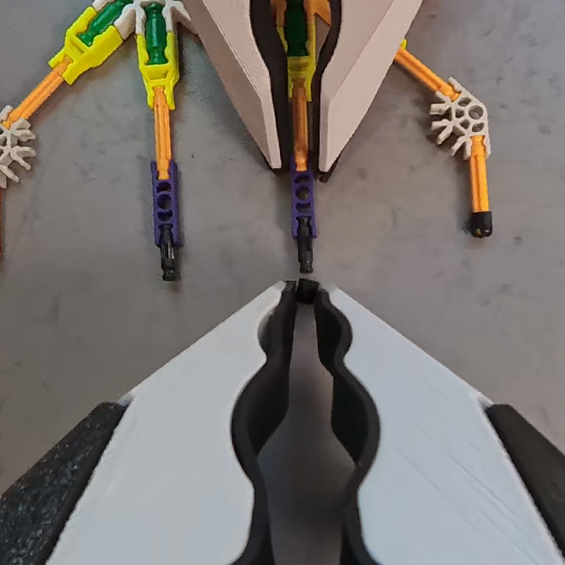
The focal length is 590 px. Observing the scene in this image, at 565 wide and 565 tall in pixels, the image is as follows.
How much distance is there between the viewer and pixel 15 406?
0.508 feet

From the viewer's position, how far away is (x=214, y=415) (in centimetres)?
9.3

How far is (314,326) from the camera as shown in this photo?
0.153 meters

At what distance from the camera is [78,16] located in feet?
0.581

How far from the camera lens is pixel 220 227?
0.161m

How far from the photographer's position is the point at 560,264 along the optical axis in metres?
0.152

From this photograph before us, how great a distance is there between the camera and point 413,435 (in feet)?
0.286
